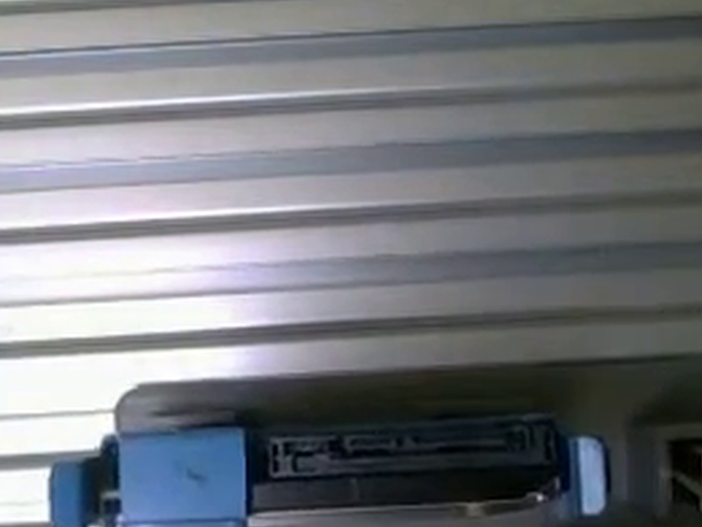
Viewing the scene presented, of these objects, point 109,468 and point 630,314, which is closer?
point 109,468

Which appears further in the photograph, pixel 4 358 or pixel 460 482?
pixel 4 358

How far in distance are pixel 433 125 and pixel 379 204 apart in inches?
1.31

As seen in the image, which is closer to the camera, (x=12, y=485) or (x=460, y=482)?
(x=460, y=482)

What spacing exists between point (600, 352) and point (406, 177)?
9.2 centimetres

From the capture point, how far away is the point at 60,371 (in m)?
0.377

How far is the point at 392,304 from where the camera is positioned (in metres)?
0.379

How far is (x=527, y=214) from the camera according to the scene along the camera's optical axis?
38.2 cm

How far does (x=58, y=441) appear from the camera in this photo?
1.227 ft

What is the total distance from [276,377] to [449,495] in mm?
163

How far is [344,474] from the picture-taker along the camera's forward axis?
222mm

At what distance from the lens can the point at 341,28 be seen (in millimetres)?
389

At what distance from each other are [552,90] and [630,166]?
0.038 metres

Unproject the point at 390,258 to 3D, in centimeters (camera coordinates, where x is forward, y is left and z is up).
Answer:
(38.1, -1.4, 0.1)

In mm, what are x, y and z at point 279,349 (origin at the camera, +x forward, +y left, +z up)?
(377, 25, -31)

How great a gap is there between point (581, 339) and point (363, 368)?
7.8 centimetres

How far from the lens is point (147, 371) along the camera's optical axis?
37.6 centimetres

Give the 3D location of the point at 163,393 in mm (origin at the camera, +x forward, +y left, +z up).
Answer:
(373, 66, -46)

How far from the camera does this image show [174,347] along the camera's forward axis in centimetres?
37.7

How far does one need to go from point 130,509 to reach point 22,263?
18.6cm

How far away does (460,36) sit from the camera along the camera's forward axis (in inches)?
15.30
